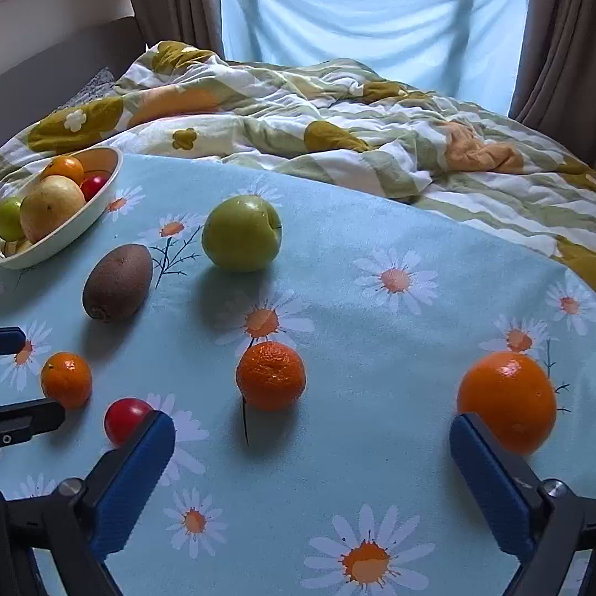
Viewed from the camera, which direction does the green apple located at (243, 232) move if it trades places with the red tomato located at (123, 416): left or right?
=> Left.
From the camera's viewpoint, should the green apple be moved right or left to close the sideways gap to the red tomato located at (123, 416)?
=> Left.
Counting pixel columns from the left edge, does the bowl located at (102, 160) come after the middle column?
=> No.
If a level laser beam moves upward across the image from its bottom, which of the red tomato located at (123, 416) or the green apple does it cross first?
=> The red tomato.
